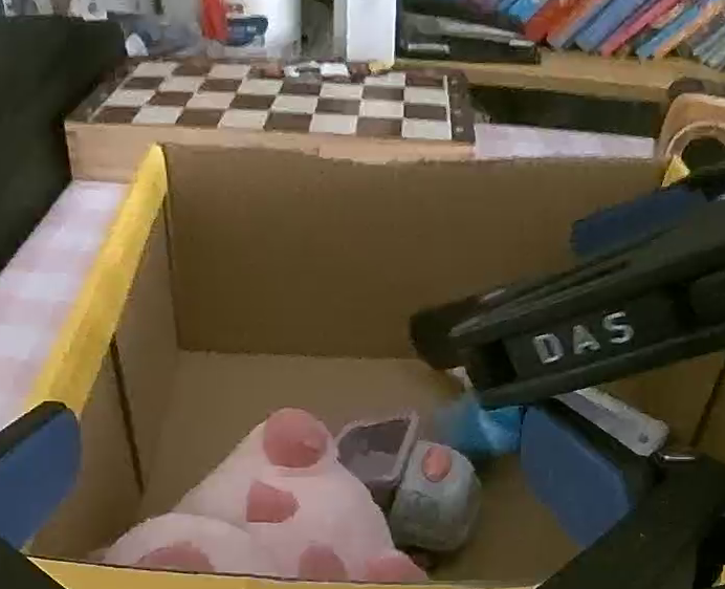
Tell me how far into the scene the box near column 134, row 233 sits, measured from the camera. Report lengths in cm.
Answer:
28.0cm
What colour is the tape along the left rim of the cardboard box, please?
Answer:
Yellow
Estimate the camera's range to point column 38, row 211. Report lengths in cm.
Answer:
50.2cm
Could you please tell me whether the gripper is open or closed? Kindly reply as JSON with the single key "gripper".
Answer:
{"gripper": "open"}
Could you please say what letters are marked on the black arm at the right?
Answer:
The letters "DAS"
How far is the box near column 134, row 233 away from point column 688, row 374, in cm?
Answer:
23.4cm
